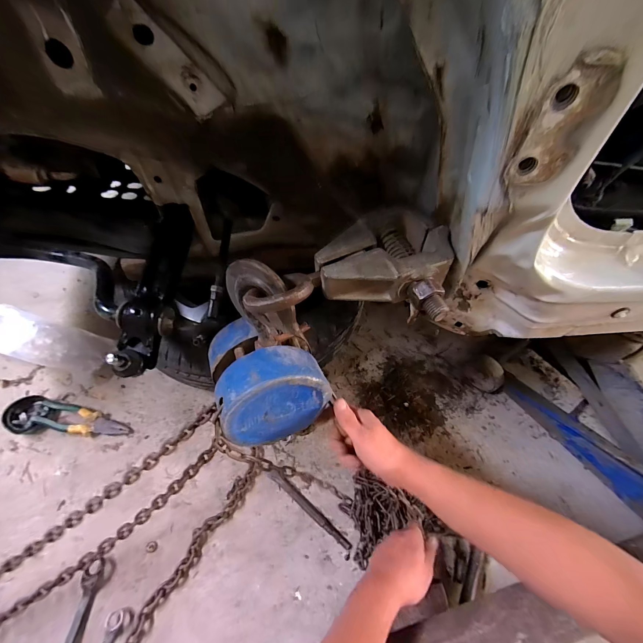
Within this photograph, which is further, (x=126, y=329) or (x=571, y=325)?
(x=126, y=329)

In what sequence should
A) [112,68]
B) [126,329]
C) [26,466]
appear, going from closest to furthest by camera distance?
1. [112,68]
2. [126,329]
3. [26,466]

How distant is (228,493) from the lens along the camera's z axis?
0.573 metres

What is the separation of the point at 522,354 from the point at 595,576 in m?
0.607

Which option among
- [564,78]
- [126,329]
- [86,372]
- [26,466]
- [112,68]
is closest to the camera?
[564,78]

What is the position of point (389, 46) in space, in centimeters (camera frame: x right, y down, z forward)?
(5.7, -23.0, 24.6)

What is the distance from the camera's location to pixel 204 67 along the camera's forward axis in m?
0.348

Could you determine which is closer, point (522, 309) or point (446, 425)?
point (522, 309)

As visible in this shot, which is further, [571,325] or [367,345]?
[367,345]

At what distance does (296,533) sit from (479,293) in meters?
0.524

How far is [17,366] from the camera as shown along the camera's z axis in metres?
0.726

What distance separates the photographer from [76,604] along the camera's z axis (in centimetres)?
47.9

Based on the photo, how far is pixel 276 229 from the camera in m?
0.559

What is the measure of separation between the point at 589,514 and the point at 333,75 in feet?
2.797

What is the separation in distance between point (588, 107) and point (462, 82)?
0.252ft

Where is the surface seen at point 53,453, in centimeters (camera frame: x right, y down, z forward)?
(-55.6, 27.5, 61.0)

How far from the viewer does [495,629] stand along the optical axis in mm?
345

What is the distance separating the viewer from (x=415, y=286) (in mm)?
285

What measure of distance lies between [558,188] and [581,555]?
31.6 cm

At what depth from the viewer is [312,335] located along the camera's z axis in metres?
0.580

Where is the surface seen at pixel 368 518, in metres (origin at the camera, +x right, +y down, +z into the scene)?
(0.083, 0.351, 0.524)

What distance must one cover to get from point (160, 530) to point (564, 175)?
0.751m

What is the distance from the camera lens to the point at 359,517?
53.0 cm
